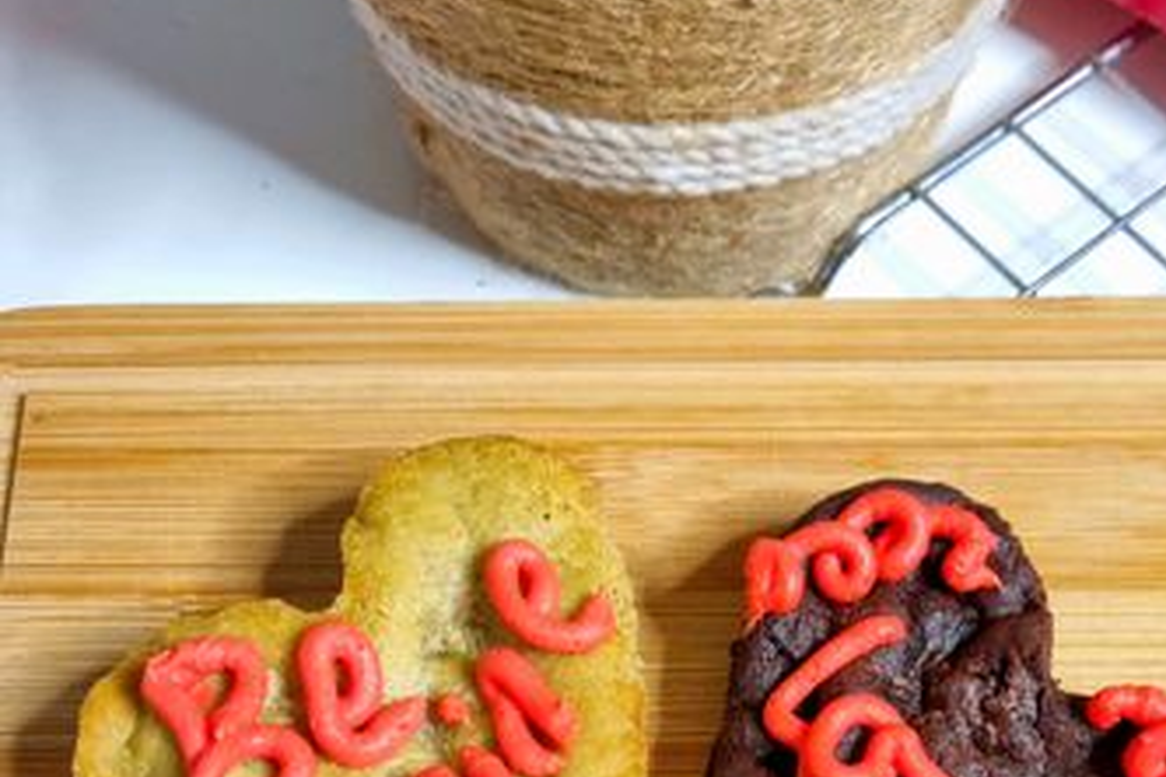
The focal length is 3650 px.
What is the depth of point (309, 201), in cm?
56.7
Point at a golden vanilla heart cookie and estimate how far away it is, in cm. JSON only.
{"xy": [397, 747], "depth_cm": 47.5}
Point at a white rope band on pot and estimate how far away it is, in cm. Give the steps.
Position in the image: (677, 138)
Endpoints: (418, 110), (957, 82)
Size in the image = sqrt((957 - 418)^2 + (110 - 82)^2) = 540 px
Actual size ≈ 7.4 cm
Distance from the camera = focal length * actual size / size in the image = 3650 * 7.4 / 540 = 50.0 cm
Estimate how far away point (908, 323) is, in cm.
52.0
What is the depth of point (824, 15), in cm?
47.6
